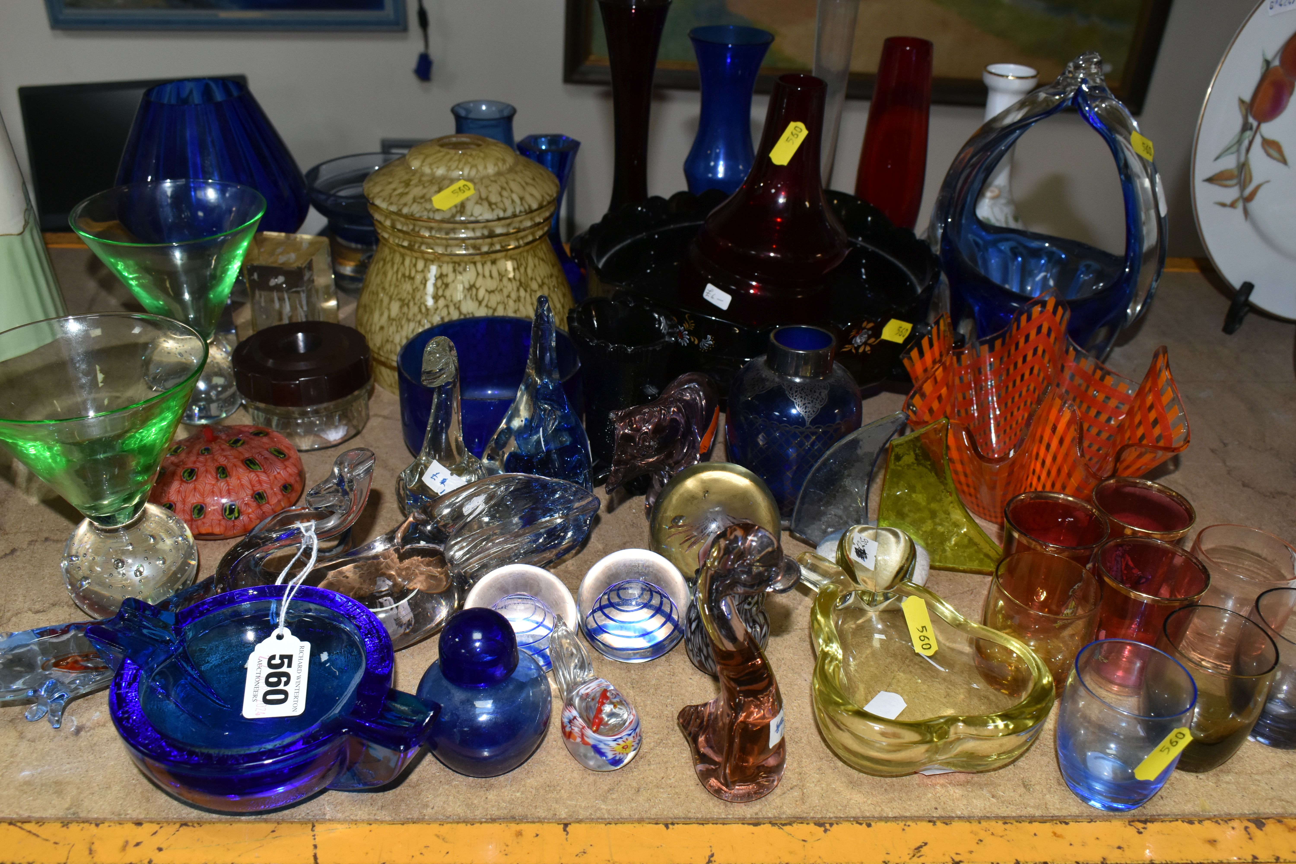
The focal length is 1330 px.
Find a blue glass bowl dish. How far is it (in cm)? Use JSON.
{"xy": [209, 700], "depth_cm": 69.3}
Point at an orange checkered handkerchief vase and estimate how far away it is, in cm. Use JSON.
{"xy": [1041, 411], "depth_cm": 87.5}
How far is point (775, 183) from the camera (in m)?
0.914
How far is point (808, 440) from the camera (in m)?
0.846
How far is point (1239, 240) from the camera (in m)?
1.093
